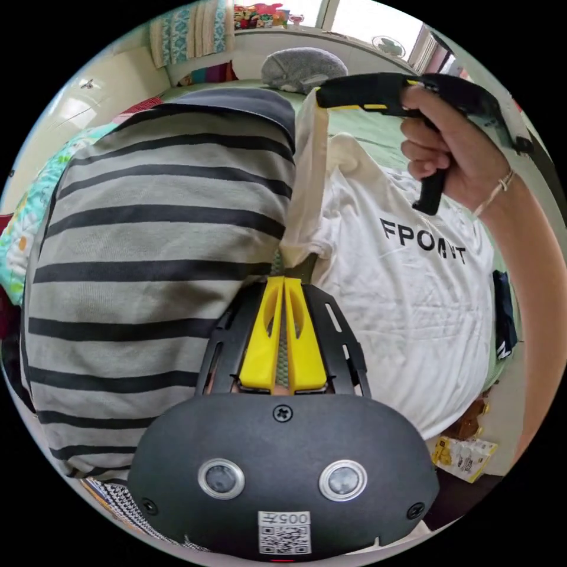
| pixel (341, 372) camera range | 6.5 centimetres |
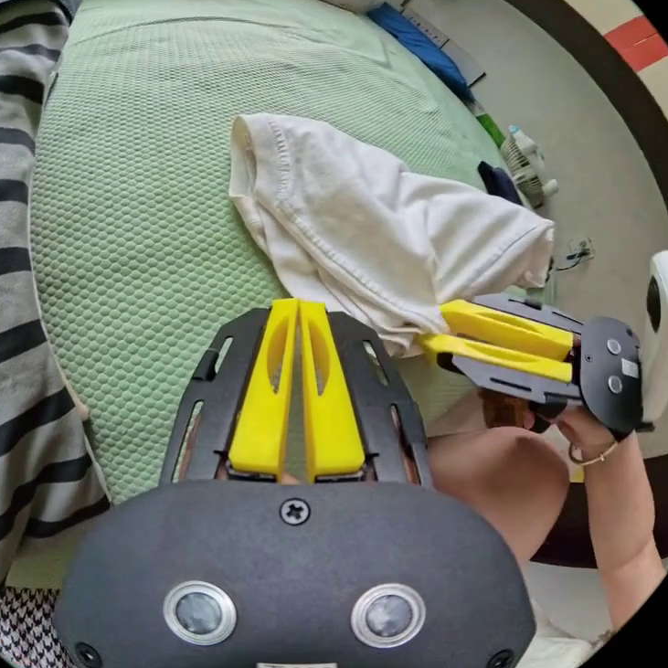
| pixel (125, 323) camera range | 14.4 centimetres |
